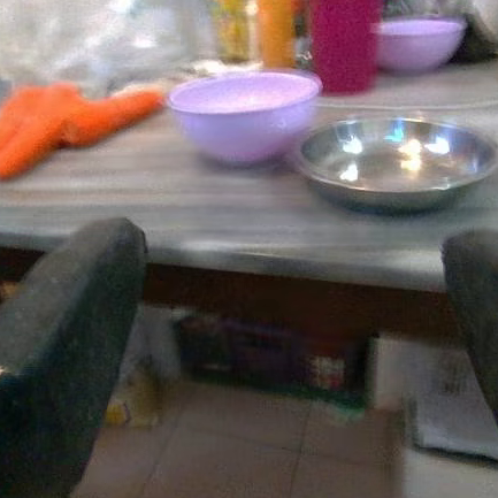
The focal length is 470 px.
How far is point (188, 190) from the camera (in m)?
0.411
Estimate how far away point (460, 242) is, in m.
0.097
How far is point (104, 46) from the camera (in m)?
0.727
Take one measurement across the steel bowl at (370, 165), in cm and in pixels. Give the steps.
Real span ~ 14.4 cm
Endpoints: (297, 165), (496, 165)
Span in pixels = 496 - 297 = 199 px
